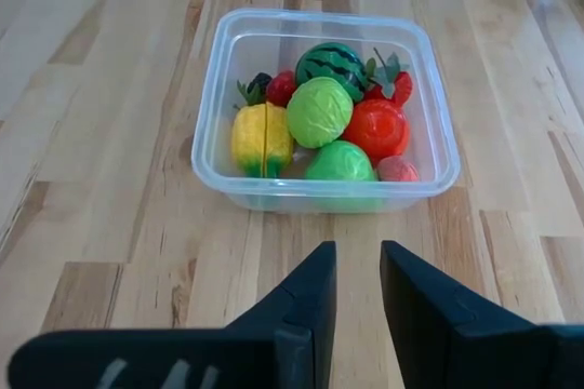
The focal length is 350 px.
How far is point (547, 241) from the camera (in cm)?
28.9
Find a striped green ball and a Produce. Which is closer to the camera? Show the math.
Striped green ball: at (329, 58), depth ≈ 27.5 cm
Produce: at (320, 111), depth ≈ 24.3 cm
Compare the depths: 24.3 < 27.5
Closer to the camera: Produce
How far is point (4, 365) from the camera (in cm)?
21.0
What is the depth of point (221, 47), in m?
0.273
